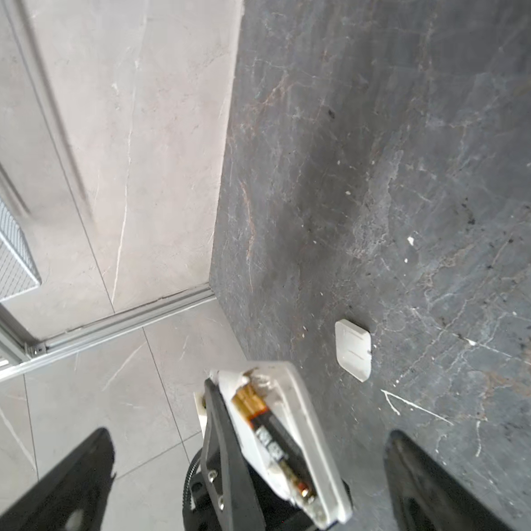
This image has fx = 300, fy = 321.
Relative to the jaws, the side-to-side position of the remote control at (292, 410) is 15 mm right.
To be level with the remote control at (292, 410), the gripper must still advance 11 mm.
